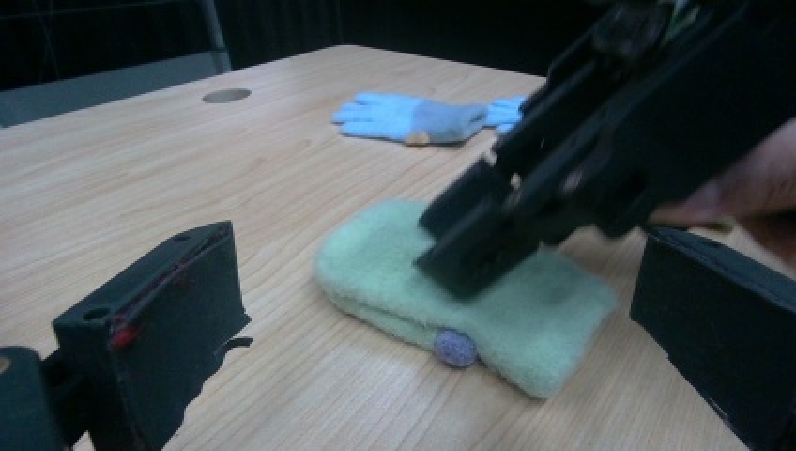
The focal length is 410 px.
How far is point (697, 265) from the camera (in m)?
0.075
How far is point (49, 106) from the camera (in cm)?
127.6
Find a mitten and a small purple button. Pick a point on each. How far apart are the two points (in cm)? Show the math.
Mitten: at (545, 329), depth ~ 14.2 cm
Small purple button: at (457, 346), depth ~ 14.5 cm
Offset across the image ~ 3.1 cm
Depth offset = 14.5 - 14.2 = 0.3 cm
Total distance = sqrt(offset across the image**2 + depth offset**2) = sqrt(3.1**2 + 0.3**2) = 3.1 cm
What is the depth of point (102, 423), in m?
0.059
